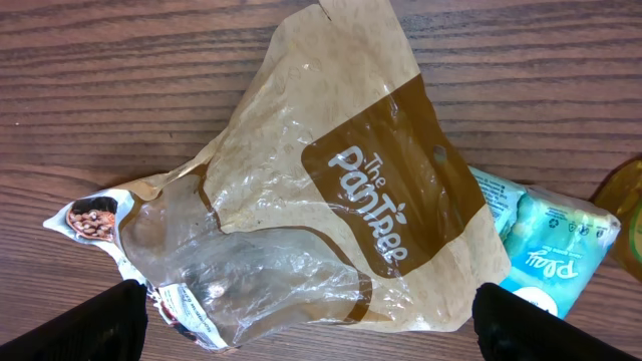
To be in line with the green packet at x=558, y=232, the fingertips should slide 119mm to the right.
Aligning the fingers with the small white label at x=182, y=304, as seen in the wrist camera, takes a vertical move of 72mm down.
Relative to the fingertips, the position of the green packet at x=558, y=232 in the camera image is higher.
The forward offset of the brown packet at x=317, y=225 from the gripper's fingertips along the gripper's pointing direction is 48mm.
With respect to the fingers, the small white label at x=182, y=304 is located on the left.
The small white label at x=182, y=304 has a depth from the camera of 187mm.
